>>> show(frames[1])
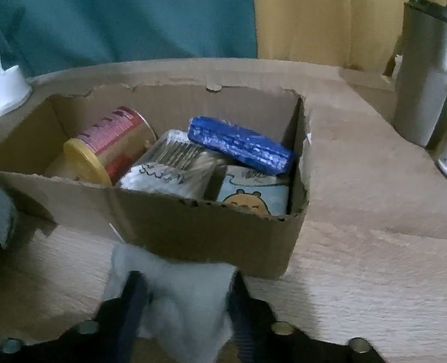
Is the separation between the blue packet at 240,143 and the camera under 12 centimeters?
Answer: nope
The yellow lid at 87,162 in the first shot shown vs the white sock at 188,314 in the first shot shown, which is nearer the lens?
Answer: the white sock
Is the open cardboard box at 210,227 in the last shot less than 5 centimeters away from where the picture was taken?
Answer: nope
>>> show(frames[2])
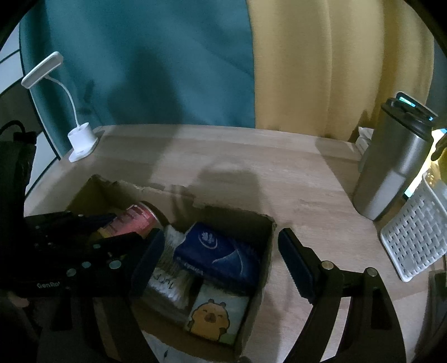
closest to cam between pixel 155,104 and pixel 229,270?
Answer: pixel 229,270
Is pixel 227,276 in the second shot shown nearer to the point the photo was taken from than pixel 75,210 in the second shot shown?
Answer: yep
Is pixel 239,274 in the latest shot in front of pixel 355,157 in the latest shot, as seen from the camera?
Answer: yep
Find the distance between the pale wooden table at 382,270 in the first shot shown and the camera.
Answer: 16 centimeters
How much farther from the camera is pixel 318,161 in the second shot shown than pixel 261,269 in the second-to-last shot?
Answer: 13 centimeters
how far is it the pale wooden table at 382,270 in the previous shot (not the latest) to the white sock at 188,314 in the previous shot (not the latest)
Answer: 14 centimeters
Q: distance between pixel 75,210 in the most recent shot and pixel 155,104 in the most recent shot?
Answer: 34 centimeters
